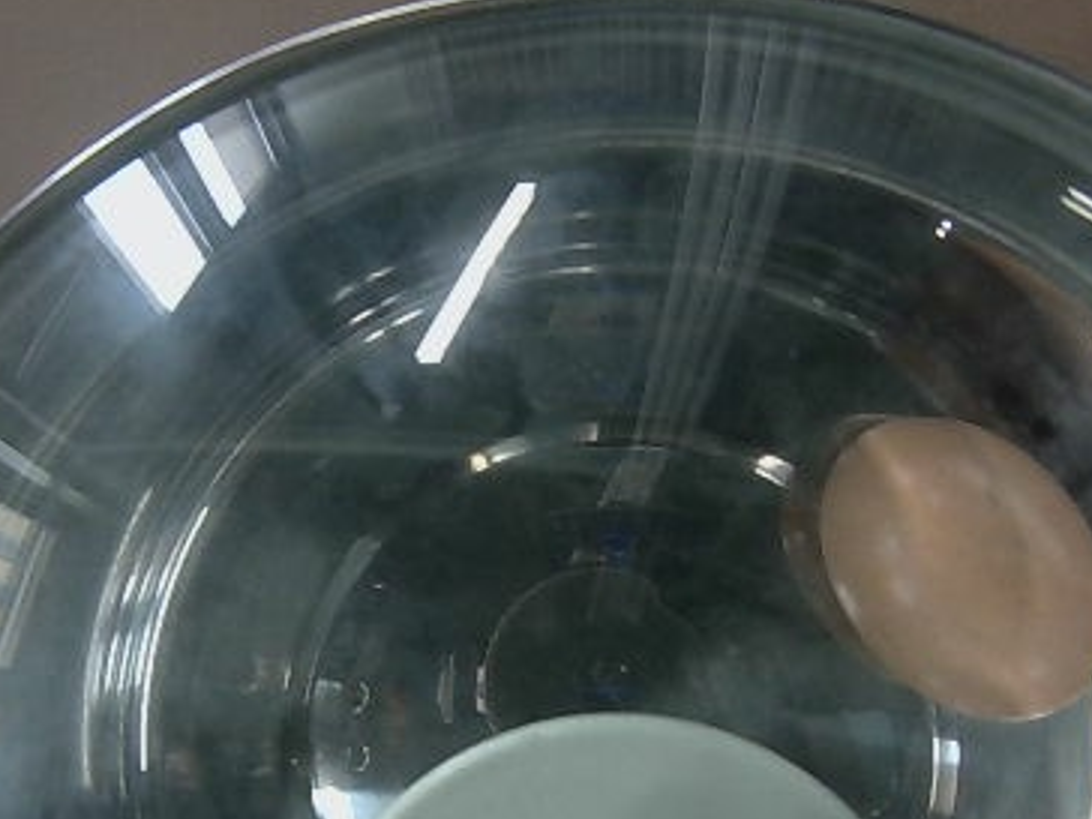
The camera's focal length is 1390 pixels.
Query: Quick check: width of the tan egg seen at column 964, row 571?
A) 0.079 m B) 0.038 m C) 0.055 m
Result: C
